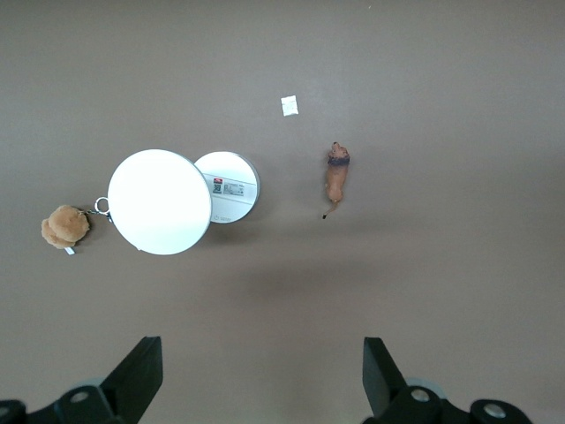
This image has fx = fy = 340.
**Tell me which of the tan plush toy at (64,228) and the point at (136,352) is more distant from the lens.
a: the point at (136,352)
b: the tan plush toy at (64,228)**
b

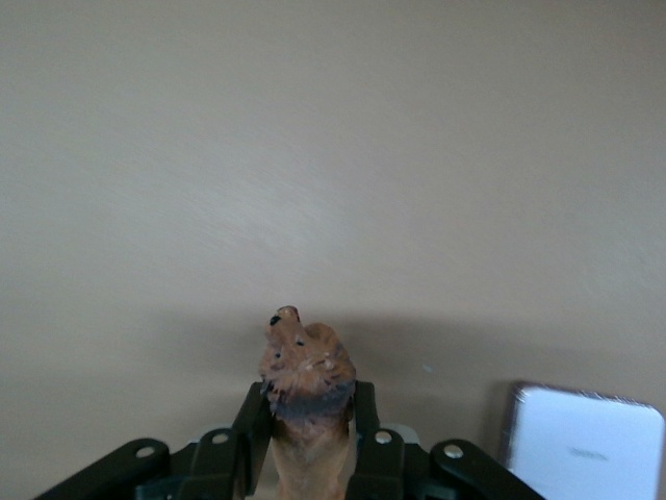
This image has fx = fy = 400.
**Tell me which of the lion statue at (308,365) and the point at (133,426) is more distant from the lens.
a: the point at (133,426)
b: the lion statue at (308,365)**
a

